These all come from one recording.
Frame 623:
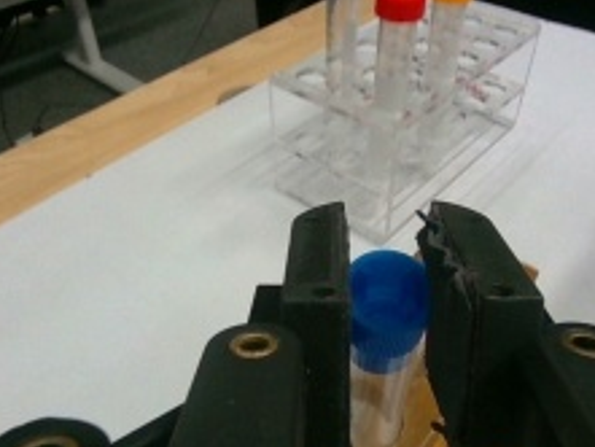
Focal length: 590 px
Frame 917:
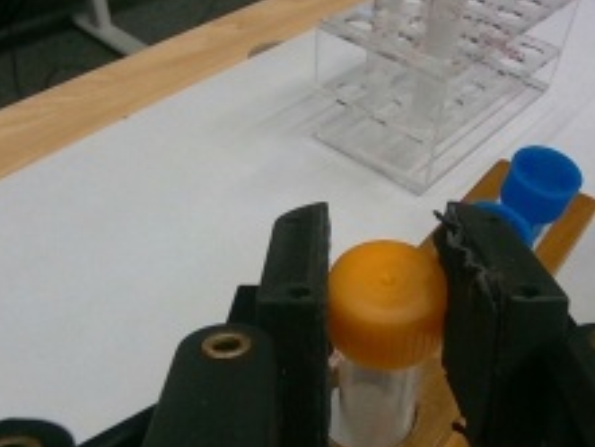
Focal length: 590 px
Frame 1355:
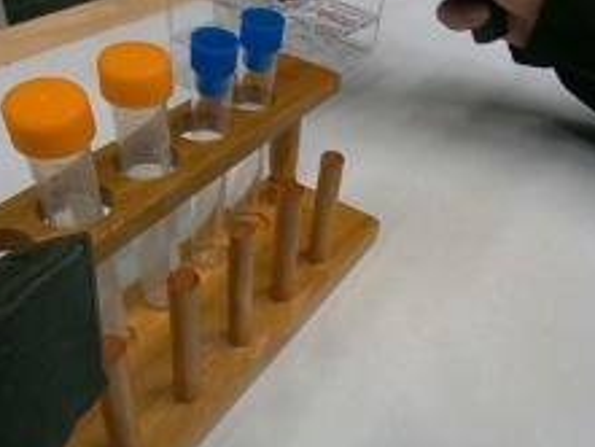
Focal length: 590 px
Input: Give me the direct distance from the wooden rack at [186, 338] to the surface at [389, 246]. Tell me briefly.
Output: Roughly 14.8 cm in a straight line.
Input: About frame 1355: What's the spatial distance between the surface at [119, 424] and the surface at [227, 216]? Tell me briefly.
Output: About 12.7 cm.
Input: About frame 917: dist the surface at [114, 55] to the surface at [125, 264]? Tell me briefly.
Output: Best guess: 159.0 cm.
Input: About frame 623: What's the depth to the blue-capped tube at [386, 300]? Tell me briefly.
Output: Roughly 8.8 cm.
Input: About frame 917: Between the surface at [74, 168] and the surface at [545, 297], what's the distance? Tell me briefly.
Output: About 30.2 cm, straight-line.
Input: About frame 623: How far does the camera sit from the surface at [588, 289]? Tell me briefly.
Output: Somewhere near 28.0 cm.
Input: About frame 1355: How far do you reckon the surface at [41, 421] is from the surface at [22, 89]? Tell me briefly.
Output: Straight line: 10.5 cm.
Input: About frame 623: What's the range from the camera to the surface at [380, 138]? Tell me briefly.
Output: About 27.6 cm from the camera.
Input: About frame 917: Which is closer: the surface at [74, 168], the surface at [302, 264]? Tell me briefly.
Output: That would be the surface at [302, 264].
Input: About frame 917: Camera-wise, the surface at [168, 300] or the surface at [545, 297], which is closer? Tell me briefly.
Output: It looks like the surface at [545, 297] is nearer.
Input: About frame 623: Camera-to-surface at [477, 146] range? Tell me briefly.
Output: That's 37.5 cm.
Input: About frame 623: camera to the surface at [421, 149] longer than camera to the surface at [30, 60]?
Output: no
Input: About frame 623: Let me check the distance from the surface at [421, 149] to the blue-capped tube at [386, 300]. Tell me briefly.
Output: They're about 24.7 cm apart.
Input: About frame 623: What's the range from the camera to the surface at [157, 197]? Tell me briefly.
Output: Around 34.7 cm.
